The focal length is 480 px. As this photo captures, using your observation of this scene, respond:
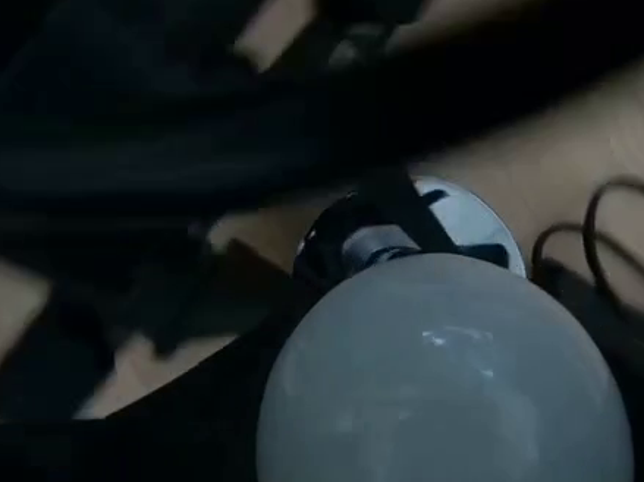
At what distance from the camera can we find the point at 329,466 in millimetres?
67

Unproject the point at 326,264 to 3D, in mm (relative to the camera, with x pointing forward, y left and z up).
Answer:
(175, -2, -8)

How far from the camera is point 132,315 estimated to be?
139 mm

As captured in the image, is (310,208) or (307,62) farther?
(310,208)

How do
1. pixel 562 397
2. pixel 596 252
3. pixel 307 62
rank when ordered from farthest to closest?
pixel 596 252
pixel 307 62
pixel 562 397

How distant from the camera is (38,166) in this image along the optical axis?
72 millimetres

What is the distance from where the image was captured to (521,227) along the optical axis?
199mm

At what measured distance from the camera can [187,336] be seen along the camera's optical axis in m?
0.143

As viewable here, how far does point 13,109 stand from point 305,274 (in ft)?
0.383

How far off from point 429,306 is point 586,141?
0.168 metres

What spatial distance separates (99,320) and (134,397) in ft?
0.309

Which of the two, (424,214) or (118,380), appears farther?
(118,380)

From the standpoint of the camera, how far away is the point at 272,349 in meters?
0.083

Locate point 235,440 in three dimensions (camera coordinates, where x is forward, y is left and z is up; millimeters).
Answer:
(67, 12, -27)

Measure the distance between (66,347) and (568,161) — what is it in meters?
0.196

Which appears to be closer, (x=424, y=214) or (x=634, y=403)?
(x=634, y=403)

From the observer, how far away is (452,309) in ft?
0.231

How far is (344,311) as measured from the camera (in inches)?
3.04

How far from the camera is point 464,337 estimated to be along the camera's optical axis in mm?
68

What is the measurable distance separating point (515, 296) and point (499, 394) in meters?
0.016

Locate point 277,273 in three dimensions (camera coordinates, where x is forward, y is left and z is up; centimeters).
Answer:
(17.1, 1.5, -1.1)

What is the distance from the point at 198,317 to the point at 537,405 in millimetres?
102

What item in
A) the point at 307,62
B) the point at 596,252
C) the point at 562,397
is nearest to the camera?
the point at 562,397
